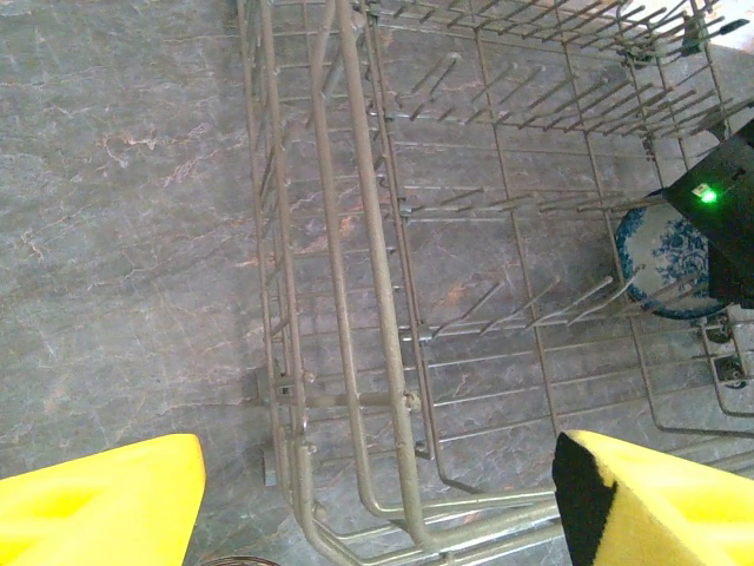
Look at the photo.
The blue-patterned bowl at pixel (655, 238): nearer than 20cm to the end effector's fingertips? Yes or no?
no
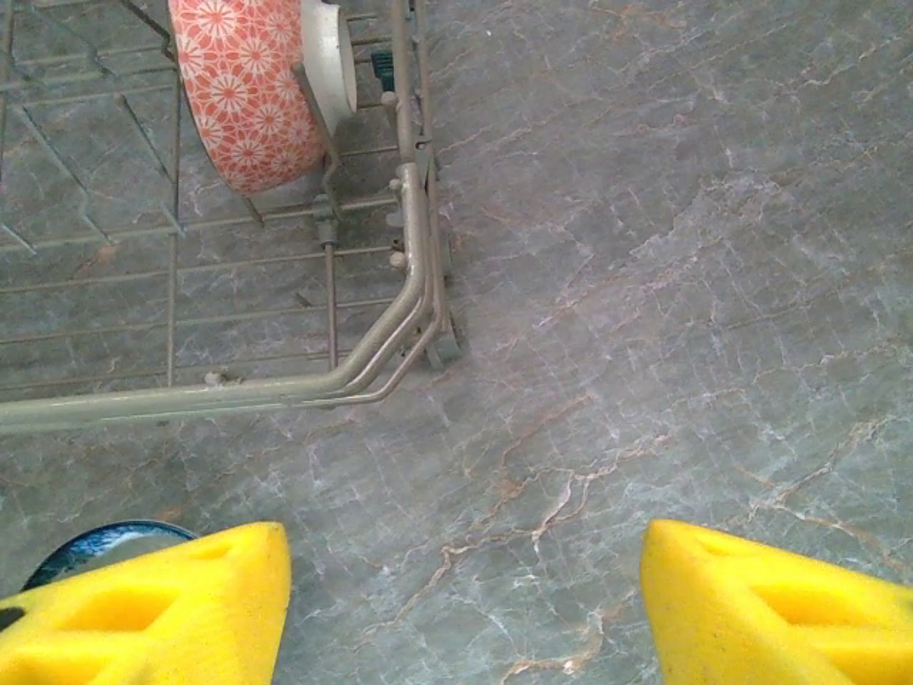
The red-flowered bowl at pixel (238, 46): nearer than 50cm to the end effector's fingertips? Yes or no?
yes
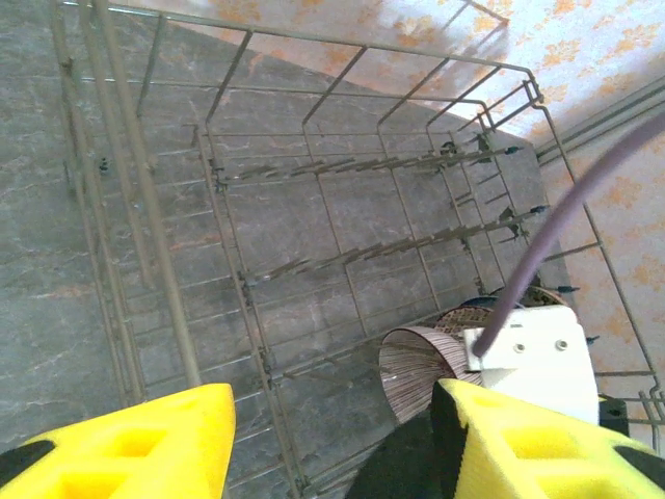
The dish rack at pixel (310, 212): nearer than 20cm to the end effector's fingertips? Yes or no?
no
